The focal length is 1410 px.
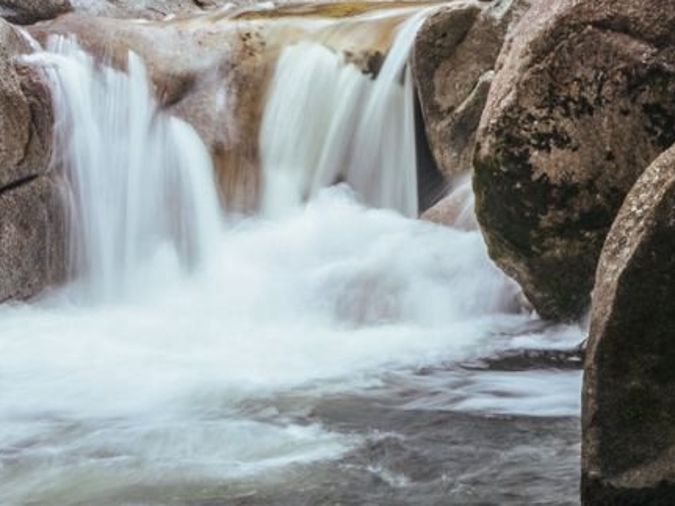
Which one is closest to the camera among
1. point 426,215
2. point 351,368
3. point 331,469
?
point 331,469

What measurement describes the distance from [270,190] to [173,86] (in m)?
1.25

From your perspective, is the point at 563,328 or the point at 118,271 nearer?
the point at 563,328

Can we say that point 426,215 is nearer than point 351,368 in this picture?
No

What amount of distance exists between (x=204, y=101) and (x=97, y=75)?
0.90 meters

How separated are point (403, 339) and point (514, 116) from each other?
5.88 feet

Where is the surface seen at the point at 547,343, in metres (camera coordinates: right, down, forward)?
(1.27, 0.55, 8.48)

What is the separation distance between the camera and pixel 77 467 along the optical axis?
22.5ft

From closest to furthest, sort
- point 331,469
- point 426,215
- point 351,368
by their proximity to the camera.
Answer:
point 331,469
point 351,368
point 426,215

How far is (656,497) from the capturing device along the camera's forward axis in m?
5.25

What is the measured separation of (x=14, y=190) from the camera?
34.7 feet

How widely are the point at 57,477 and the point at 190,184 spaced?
494 cm

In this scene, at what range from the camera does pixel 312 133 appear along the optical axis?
11.6 meters

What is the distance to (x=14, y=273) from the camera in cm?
1050

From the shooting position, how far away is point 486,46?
11.0 metres

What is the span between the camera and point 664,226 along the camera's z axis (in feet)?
16.4

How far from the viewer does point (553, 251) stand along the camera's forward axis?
27.2 feet

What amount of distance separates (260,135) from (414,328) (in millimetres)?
3092

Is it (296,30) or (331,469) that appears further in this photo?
(296,30)

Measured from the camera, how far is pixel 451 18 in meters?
11.2

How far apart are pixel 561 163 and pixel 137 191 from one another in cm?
432

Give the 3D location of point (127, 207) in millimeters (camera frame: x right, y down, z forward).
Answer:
(-1592, -363, 11192)

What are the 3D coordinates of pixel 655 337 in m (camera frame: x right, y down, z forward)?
(1.16, 0.31, 5.08)
